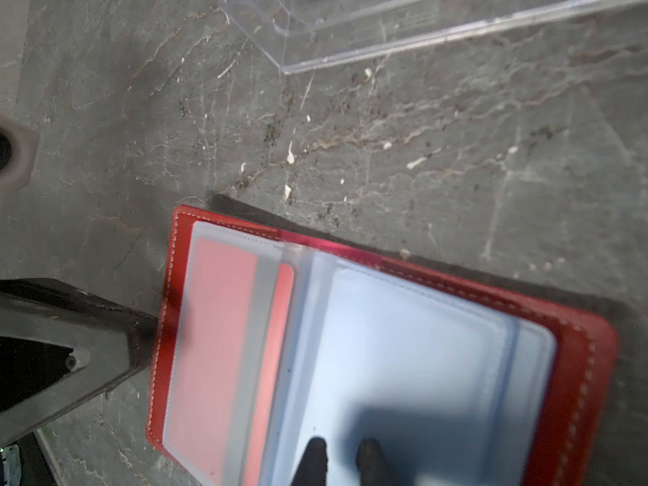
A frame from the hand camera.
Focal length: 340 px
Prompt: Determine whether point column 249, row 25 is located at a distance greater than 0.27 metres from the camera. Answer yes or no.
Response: no

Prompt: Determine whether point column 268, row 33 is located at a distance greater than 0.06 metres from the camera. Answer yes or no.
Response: yes

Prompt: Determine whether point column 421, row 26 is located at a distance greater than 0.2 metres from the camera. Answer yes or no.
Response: no

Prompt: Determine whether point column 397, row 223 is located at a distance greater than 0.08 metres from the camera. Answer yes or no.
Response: yes

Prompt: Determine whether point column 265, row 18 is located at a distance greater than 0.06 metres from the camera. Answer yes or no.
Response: yes

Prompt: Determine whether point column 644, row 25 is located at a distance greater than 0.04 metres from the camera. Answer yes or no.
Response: yes

